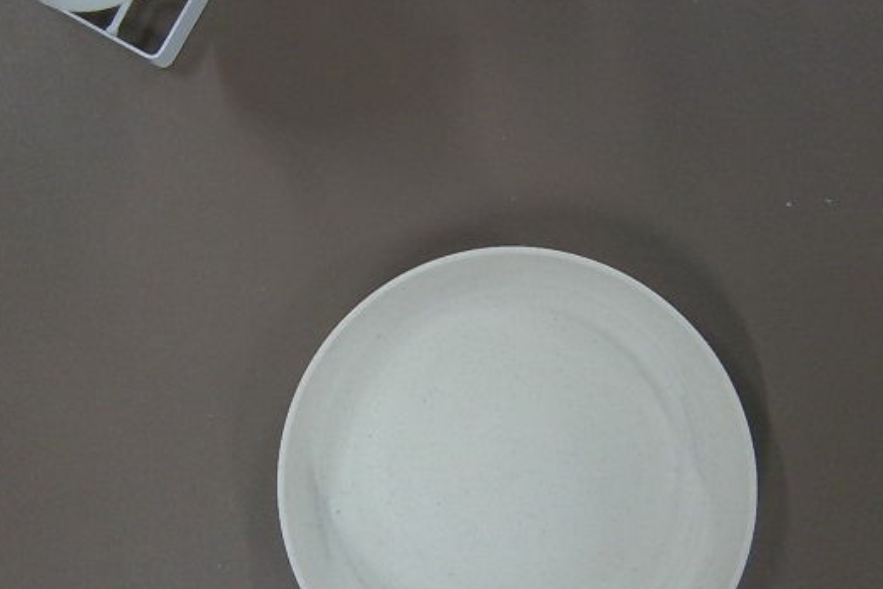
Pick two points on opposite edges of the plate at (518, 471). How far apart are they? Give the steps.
Physical span ≈ 20.1 cm
Edges: (279, 458), (753, 458)
Apparent span = 753 - 279 = 474 px
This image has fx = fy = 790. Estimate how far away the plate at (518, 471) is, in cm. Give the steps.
Depth = focal length * physical span / apparent span = 790 * 20.1 / 474 = 33.5 cm
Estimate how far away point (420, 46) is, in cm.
37.0
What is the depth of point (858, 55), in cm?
36.4
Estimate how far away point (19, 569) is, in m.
0.36
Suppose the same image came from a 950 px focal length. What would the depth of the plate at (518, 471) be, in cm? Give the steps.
Depth = focal length * physical span / apparent span = 950 * 20.1 / 474 = 40.3 cm
